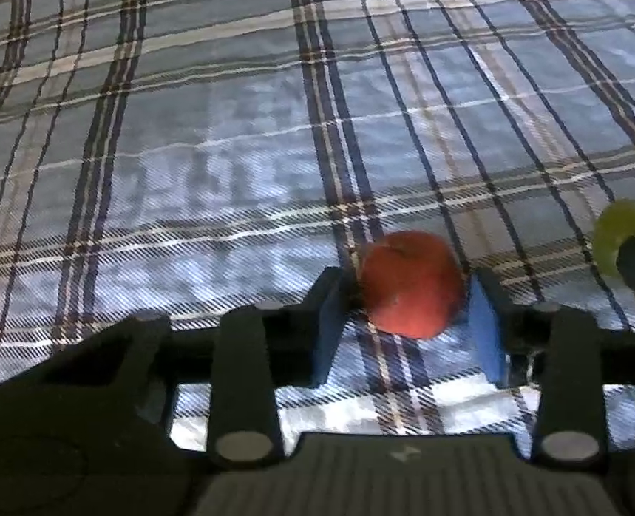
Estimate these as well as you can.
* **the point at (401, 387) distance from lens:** 6.1 inches.
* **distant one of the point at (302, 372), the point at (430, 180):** The point at (430, 180).
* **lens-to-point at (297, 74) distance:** 9.8 inches.
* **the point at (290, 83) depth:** 9.6 inches.
